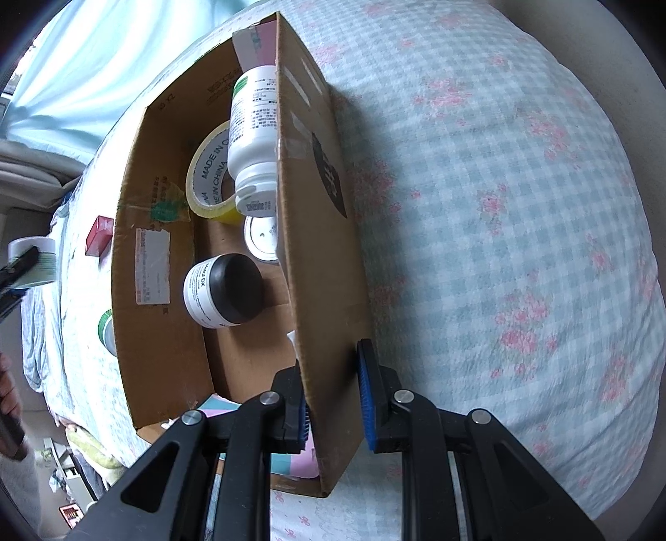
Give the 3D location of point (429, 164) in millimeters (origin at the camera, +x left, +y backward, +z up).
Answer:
(-97, -230, 116)

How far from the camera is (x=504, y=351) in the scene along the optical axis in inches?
7.59

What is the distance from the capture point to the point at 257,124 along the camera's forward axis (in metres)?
0.17

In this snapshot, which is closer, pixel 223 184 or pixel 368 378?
pixel 368 378

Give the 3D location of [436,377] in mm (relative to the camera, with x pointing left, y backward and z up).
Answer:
(-96, -215, -91)

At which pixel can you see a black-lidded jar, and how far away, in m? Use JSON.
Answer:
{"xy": [224, 291], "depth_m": 0.232}

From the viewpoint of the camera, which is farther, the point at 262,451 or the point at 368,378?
the point at 368,378

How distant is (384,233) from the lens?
244 millimetres

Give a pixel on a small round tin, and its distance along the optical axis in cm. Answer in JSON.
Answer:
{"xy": [262, 237], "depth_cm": 23.7}

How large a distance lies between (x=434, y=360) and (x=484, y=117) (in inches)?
10.35

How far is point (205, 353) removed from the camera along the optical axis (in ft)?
0.95

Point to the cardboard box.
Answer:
[320,249]

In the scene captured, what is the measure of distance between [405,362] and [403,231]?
0.405ft

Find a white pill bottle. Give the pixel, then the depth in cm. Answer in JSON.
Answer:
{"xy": [254, 137], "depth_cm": 17.1}

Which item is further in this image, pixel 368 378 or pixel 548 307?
pixel 548 307

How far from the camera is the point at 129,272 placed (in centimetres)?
22.0

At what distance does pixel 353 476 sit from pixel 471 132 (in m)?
0.39

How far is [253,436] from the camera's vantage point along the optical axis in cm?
6.1

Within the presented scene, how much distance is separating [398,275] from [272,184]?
137mm

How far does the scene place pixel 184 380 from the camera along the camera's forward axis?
9.93 inches

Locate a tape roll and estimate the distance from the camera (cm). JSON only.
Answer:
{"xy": [207, 175], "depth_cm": 29.8}

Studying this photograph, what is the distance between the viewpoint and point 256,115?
6.81 inches
